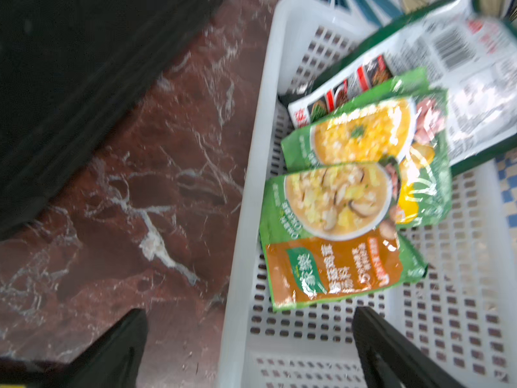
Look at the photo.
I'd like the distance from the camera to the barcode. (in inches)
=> 8.1
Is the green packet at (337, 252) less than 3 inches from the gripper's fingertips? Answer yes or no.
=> No.
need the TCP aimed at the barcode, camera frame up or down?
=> up
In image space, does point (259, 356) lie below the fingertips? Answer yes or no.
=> Yes.
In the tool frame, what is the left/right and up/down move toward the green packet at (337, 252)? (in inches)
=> right 3.4 / down 2.2
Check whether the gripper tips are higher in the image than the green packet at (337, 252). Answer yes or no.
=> No.
